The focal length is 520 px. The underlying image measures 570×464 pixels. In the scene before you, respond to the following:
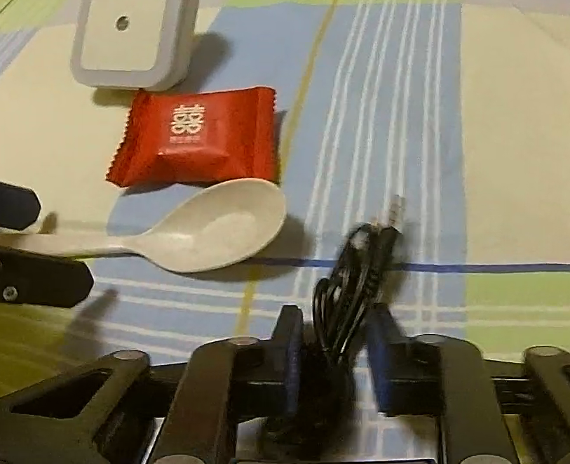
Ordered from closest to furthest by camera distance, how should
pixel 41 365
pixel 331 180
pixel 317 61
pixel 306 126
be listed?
pixel 41 365 < pixel 331 180 < pixel 306 126 < pixel 317 61

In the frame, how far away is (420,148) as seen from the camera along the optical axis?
8.37 inches

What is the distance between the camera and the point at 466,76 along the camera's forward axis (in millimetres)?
235

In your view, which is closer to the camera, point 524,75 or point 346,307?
point 346,307

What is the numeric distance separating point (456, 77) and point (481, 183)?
0.219 feet

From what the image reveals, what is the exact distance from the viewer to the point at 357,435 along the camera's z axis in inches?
5.61

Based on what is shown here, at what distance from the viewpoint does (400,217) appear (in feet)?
0.64

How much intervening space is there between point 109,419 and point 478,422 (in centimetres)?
5.4

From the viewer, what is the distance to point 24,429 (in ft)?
0.21

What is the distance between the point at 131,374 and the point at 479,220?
14.4 centimetres

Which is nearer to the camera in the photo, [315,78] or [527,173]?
[527,173]

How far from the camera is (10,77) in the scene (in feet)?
0.99

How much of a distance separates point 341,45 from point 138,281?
15.7 cm

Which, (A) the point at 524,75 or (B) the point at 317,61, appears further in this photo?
(B) the point at 317,61

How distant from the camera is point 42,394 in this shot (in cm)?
7.7

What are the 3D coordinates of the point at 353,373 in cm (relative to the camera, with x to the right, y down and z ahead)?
(1.9, 4.0, 14.4)

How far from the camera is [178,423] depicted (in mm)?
71

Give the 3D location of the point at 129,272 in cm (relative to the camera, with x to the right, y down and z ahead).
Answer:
(-6.1, 1.6, 20.0)

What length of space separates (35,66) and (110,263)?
0.18m

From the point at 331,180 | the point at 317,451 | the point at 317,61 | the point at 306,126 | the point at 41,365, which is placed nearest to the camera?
the point at 317,451

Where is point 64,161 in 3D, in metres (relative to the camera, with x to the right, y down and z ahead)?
(-0.110, -0.033, 0.243)

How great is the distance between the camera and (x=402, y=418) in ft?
0.48

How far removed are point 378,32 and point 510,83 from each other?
7.7cm
